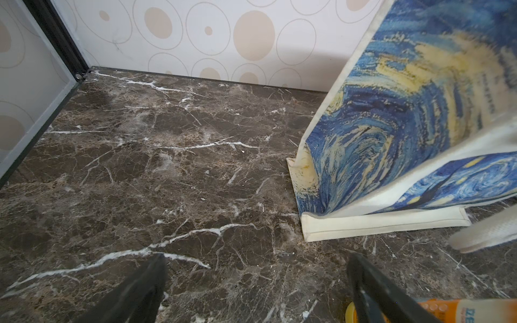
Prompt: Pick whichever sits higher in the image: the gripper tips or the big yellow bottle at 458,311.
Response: the gripper tips

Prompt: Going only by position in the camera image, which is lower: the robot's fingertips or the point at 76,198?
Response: the robot's fingertips

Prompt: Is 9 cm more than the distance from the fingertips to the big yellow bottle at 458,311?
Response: no

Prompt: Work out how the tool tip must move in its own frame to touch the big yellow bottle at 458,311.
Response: right 15.0 cm, then down 6.5 cm, then forward 1.0 cm

